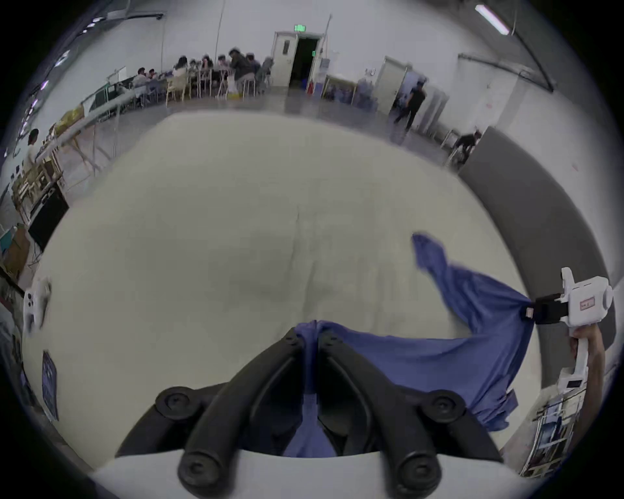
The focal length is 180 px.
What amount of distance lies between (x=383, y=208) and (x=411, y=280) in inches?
8.74

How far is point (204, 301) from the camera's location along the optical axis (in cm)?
25.2

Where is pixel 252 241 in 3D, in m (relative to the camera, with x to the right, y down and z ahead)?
(-0.111, -0.016, 0.334)

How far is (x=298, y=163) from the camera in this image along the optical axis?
530 millimetres

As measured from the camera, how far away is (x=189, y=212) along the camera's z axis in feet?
1.114

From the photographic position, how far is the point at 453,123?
4706 millimetres

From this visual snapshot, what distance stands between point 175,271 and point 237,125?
0.715 m

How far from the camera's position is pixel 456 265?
43.0 centimetres

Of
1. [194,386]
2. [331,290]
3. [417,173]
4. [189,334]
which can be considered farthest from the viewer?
[417,173]

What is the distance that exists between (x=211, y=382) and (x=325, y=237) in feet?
1.081

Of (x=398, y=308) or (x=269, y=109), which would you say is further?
(x=269, y=109)

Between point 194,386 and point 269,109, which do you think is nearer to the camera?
point 194,386

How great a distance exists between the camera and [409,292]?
345 millimetres

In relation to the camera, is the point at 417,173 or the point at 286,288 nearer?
the point at 286,288

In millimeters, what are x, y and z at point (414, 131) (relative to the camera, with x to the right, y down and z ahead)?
(3543, -4122, 4880)

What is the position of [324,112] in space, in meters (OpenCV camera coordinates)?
(0.264, -2.926, 3.206)

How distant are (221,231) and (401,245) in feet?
1.336

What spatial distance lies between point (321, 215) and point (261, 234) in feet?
0.465

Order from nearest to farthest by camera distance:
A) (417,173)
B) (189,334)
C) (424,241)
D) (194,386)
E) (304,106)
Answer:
(194,386) < (189,334) < (424,241) < (417,173) < (304,106)

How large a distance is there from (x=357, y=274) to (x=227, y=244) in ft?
0.824

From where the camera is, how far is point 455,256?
455mm

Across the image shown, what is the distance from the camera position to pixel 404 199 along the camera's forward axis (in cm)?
55.4

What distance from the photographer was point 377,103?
4.369 metres
